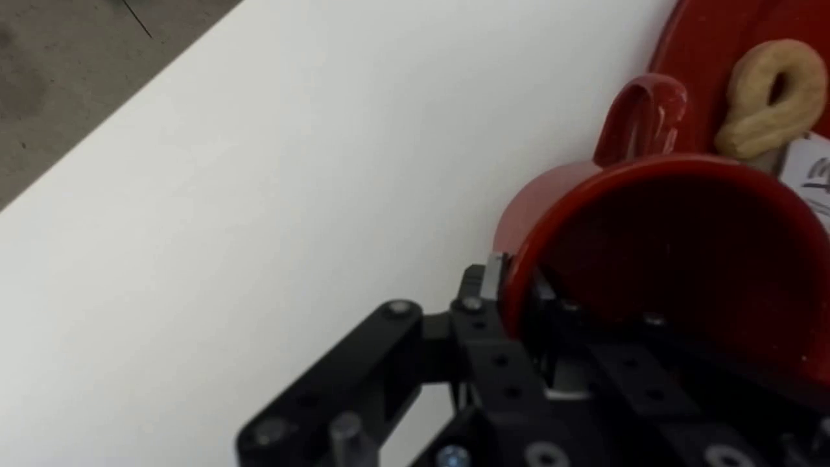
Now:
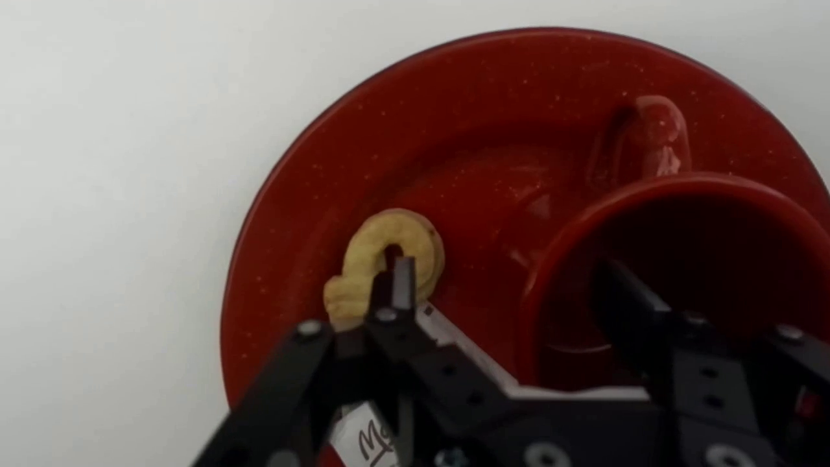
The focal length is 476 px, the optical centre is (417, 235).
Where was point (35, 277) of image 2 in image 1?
[434, 218]
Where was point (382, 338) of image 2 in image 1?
on the gripper
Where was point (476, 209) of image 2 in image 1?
out of view
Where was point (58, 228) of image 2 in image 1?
[447, 167]
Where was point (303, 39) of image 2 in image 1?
out of view
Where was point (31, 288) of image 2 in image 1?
[432, 229]
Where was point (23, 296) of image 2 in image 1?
[426, 238]
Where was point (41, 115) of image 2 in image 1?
[415, 68]
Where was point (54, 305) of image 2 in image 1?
[455, 238]
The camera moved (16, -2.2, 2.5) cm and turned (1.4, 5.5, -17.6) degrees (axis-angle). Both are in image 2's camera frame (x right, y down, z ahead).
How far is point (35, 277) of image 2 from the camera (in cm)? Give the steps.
In image 1: (434, 218)
Lens distortion: small
Without the rotation = (434, 218) rotated by (-1.4, -5.5, 17.6) degrees = (392, 228)
Parallax in x = 392 − 35 = 357 px
Pixels from centre = 392 − 417 = -25 px
Depth = (focal length × move right − pixels from centre × move ahead) / parallax = (476 × 16 − (-25) × 2.5) / 357 = (7616 − (-62.5)) / 357 = 7678.5 / 357 = 21.5 cm
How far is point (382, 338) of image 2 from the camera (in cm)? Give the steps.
In image 1: it moves with the camera, so can't triangulate
Depth ≈ 11.6 cm
